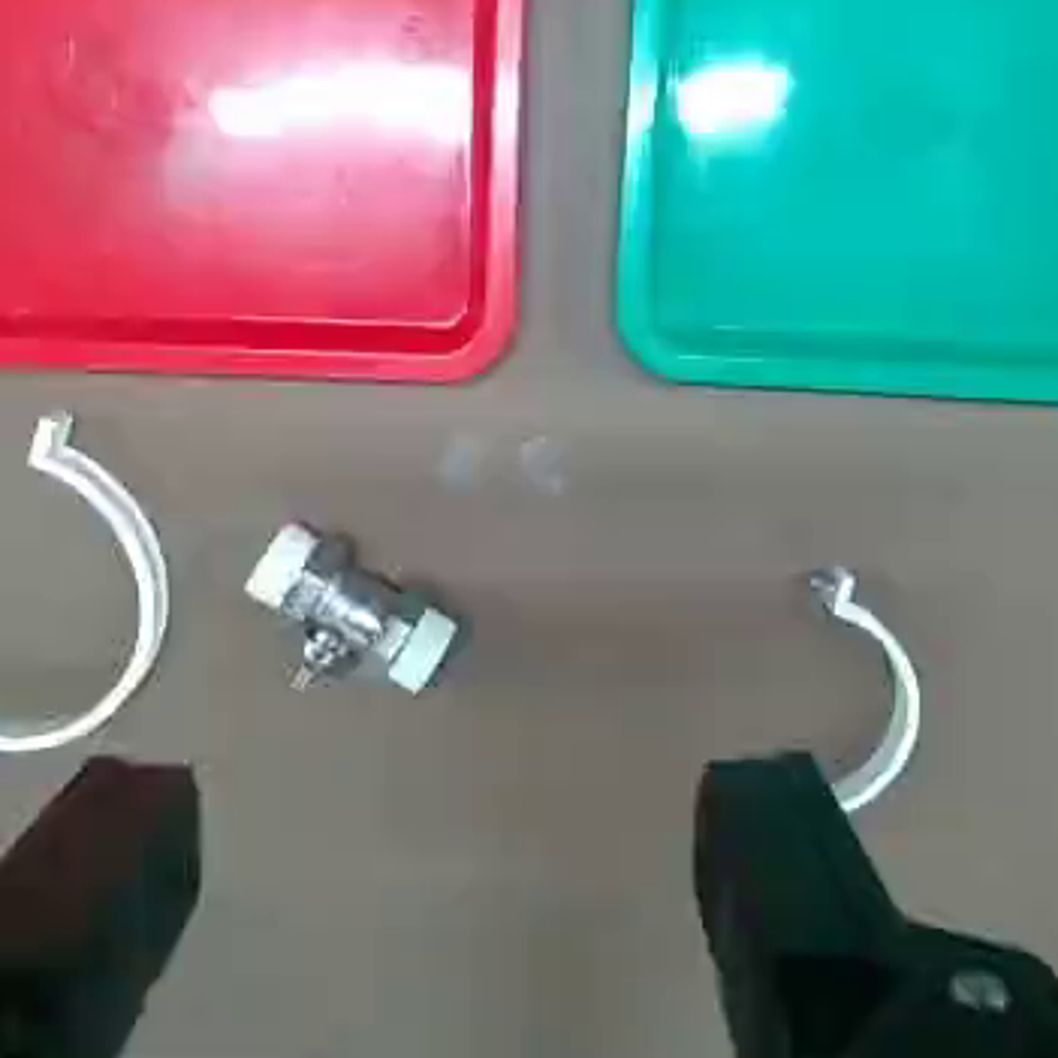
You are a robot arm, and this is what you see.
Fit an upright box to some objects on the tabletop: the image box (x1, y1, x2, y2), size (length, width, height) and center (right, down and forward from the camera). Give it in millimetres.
1. metal valve fitting: [244, 524, 458, 693], [99, 70, 46], [-93, 45, 594] mm
2. white curved plastic part: [820, 570, 919, 814], [125, 45, 20], [176, 81, 611] mm

